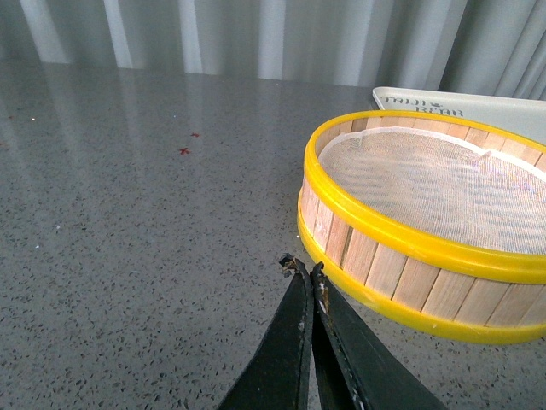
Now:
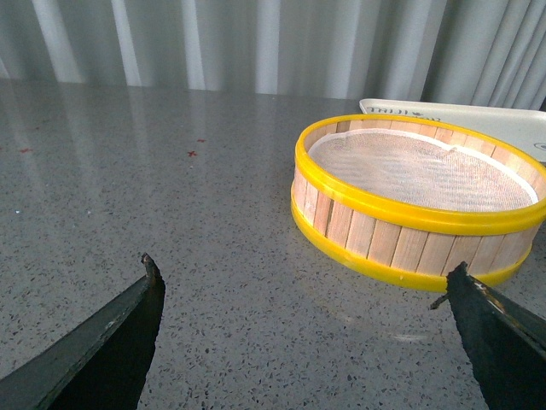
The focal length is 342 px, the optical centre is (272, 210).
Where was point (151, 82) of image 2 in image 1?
[143, 64]
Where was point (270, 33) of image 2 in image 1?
[274, 12]
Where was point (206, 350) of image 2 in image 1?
out of view
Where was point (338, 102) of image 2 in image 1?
[348, 90]
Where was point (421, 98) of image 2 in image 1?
[439, 86]
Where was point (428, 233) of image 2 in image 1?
[475, 279]
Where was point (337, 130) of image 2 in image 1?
[352, 128]
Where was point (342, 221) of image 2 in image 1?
[363, 254]
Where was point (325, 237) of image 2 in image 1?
[340, 268]
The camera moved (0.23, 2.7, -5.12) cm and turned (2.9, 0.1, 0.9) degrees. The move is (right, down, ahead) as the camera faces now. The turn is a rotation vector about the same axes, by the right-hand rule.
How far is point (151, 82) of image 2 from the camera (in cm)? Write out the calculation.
In image 1: (143, 64)
Lens distortion: small
With the camera's turn undone = (143, 64) rotated by (-2.9, -0.1, -0.9) degrees = (143, 86)
Disparity in x = 143 − 151 = -8 px, too small to triangulate
Depth ≈ 73.8 cm
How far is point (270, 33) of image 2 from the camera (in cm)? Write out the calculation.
In image 1: (274, 12)
Lens distortion: small
With the camera's turn undone = (274, 12) rotated by (-2.9, -0.1, -0.9) degrees = (270, 34)
Disparity in y = 34 − 33 = 1 px, too small to triangulate
Depth ≈ 65.9 cm
